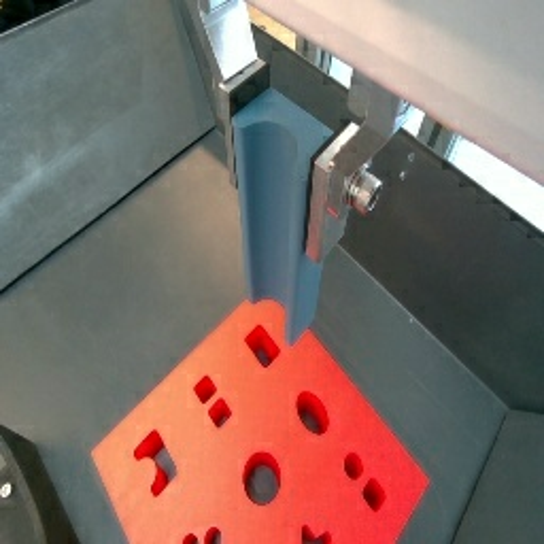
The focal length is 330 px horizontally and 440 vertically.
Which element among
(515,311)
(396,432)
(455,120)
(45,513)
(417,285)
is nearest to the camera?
(455,120)

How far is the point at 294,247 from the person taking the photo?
5.48 inches

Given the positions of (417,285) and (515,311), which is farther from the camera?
(417,285)

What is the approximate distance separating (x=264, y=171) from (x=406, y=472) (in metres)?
0.277

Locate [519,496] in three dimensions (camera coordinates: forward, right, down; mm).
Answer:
(310, 239, 159)

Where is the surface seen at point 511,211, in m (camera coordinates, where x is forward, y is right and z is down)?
(0.297, 0.222, -0.041)

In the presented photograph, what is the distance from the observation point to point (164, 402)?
0.337 meters

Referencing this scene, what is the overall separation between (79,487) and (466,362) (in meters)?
0.458

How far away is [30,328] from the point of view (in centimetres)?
42.3

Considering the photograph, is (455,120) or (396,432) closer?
(455,120)

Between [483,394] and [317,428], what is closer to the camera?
[317,428]

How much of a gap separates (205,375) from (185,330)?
8.8 cm

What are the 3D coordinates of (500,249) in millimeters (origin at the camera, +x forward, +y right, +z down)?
(315, 225, -16)

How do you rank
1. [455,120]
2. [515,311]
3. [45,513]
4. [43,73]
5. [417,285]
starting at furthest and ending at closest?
[43,73] → [417,285] → [515,311] → [45,513] → [455,120]

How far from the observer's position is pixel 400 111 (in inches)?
3.78

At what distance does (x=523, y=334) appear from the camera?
0.338 meters

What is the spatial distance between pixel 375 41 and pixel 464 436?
1.326ft

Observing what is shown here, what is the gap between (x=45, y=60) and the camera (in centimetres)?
44.4

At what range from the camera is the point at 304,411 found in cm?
37.0

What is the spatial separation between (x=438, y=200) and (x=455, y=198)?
17 mm

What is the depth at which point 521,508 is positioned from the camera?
0.301 metres

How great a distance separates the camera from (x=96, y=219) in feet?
1.640

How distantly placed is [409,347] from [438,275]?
0.270 ft
